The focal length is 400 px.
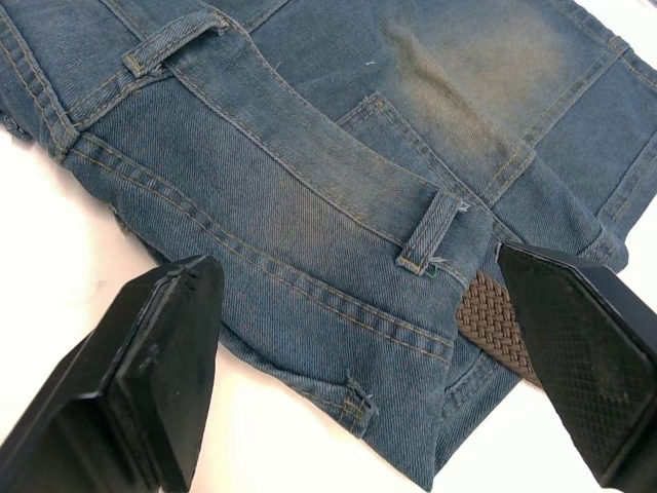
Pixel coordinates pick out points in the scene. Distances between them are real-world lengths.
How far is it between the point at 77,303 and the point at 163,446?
14.9 centimetres

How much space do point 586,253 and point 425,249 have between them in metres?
0.115

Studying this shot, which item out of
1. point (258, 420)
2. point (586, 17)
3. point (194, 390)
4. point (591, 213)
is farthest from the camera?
point (586, 17)

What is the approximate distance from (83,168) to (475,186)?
0.699 feet

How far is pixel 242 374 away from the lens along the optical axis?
0.188 metres

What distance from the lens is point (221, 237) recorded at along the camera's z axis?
191mm

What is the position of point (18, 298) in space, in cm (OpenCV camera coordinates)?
(-14.0, 2.6, 17.8)

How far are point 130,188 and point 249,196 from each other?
2.19 inches

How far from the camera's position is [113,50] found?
0.672 feet

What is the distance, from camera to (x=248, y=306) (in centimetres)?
18.7

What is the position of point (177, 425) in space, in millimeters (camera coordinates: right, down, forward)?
(-26, 31, 67)

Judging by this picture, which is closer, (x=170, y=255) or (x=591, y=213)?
(x=170, y=255)

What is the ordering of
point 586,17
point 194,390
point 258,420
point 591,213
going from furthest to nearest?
point 586,17 > point 591,213 > point 258,420 > point 194,390

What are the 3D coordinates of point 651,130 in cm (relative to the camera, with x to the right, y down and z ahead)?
(24.6, -8.5, 30.2)

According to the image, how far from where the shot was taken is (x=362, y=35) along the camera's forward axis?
259 mm

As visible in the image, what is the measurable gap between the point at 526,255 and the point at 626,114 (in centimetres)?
29.9

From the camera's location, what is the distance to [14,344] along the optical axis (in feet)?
0.560

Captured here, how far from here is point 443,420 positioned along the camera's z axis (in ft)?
0.623

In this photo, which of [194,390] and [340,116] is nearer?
[194,390]

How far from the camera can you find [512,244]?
0.321 feet

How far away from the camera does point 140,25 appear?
0.222m

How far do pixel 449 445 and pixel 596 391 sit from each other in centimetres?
14.4
